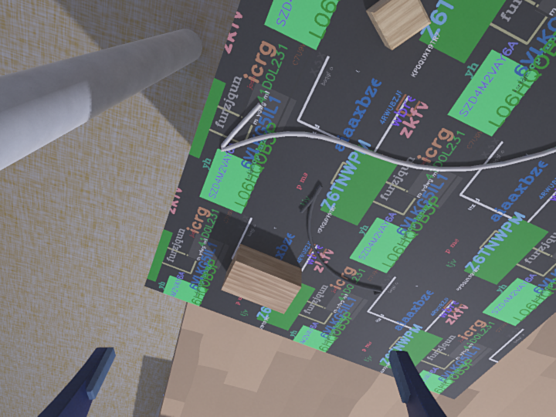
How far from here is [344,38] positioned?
26.8 cm

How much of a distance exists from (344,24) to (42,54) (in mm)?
1207

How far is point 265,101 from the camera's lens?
29.4cm

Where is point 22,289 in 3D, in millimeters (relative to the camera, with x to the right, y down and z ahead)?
(-1121, 353, 1635)

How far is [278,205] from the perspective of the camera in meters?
0.339

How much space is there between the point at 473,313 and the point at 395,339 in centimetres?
8.5

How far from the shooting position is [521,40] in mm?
261

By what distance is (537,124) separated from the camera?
28.8 centimetres

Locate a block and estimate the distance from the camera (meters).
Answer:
(262,279), 0.348 meters

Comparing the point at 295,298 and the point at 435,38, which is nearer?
the point at 435,38

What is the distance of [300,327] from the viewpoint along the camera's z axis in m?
0.414

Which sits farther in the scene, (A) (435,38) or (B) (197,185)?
(B) (197,185)

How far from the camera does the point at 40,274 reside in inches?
62.38

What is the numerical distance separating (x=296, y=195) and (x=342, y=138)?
0.065 metres

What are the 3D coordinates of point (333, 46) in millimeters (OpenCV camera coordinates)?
(41, -117, 271)

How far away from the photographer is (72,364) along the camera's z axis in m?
1.872

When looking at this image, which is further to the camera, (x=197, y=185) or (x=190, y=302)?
(x=190, y=302)

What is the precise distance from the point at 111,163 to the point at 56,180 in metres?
0.233
